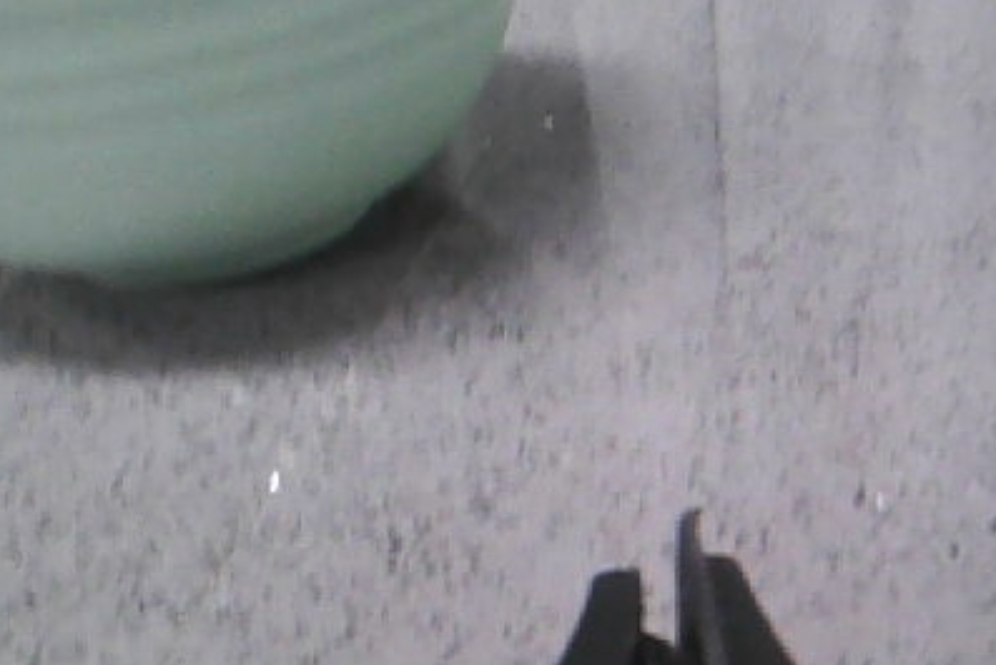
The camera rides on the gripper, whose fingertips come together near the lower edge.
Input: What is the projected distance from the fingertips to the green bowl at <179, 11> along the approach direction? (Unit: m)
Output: approximately 0.130 m
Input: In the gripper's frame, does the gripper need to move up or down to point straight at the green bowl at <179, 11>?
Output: up
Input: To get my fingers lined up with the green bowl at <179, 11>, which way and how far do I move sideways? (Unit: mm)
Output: left: 88 mm
